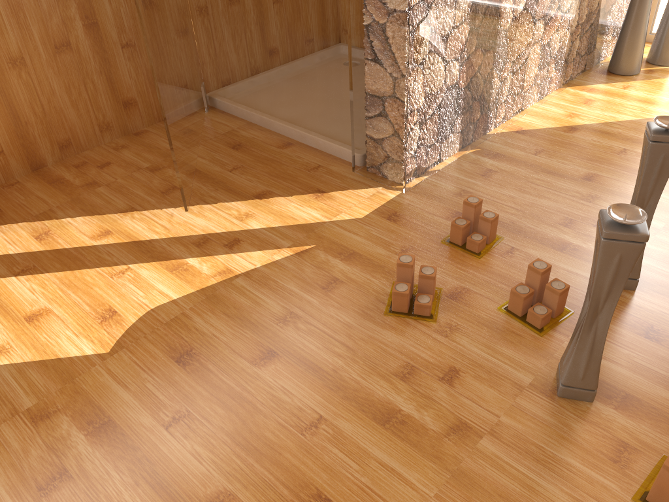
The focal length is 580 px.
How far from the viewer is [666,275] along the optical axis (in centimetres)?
163

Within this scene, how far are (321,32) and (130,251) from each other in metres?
1.87

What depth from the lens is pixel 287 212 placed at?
1991mm

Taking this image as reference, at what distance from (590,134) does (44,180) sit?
7.14ft

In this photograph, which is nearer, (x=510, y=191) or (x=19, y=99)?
(x=510, y=191)

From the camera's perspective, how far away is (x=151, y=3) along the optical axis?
1.74 m

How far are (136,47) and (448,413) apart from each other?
1990mm

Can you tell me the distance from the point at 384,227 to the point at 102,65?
1.38 m

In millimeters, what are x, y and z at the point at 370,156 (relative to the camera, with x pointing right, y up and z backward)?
(128, 340, -2090)

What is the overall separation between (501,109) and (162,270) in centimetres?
147

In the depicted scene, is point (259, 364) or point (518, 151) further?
point (518, 151)

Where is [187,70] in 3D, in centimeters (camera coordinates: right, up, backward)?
(-58, 71, -228)

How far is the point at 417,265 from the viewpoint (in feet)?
5.65

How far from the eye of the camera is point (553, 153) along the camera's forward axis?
7.31 feet

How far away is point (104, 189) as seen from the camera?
7.15 ft

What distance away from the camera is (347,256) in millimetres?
1773

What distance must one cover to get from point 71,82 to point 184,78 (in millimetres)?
487

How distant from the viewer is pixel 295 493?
45.6 inches

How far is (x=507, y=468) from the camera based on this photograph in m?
1.18

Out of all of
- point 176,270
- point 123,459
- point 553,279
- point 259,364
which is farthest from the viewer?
point 176,270

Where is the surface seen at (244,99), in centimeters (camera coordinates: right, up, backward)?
(-43, 73, -278)

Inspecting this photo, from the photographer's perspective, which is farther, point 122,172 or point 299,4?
point 299,4

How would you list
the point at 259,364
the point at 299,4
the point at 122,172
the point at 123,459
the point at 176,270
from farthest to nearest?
the point at 299,4
the point at 122,172
the point at 176,270
the point at 259,364
the point at 123,459
